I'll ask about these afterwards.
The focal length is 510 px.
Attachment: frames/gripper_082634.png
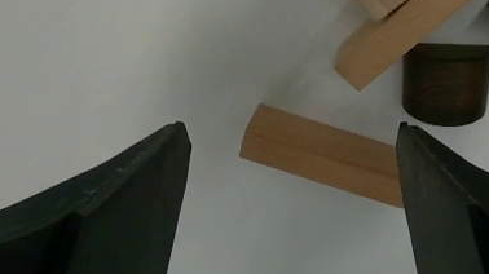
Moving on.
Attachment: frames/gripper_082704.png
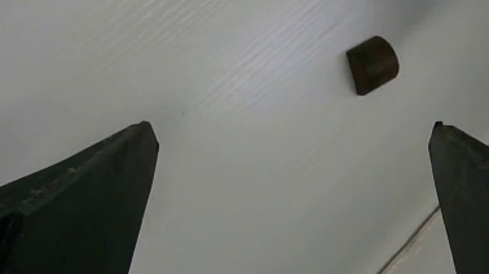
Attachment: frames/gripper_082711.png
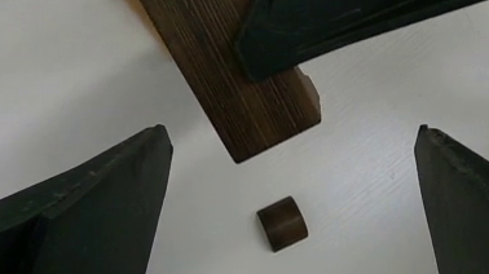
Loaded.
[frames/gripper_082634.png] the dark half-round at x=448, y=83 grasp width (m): 0.033
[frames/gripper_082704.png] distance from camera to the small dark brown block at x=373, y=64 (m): 0.348
